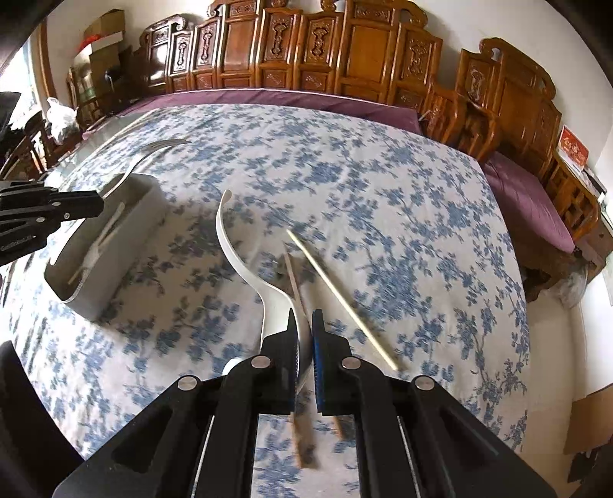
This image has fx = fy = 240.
1. Checking: how far is the point at 315,272 from my camera right now? In mm, please.
251 mm
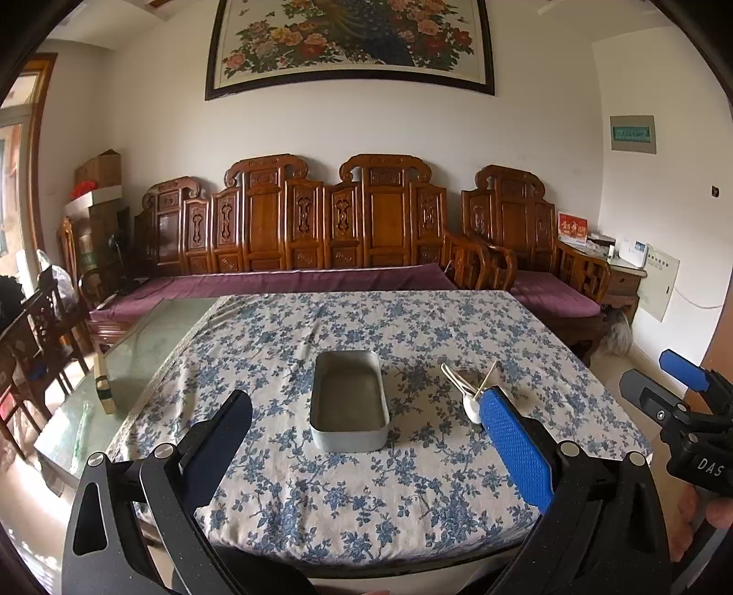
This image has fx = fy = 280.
2. Checking: how far is the point at 166,123 from my camera right now? In mm, please.
1211 mm
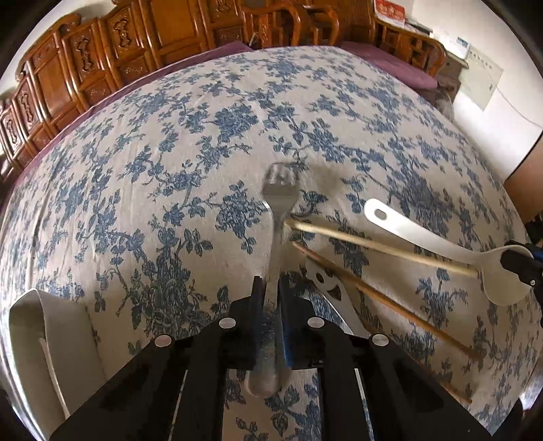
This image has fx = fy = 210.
3. Checking: how far is the point at 265,86 from my camera right now? In mm, please.
243 mm
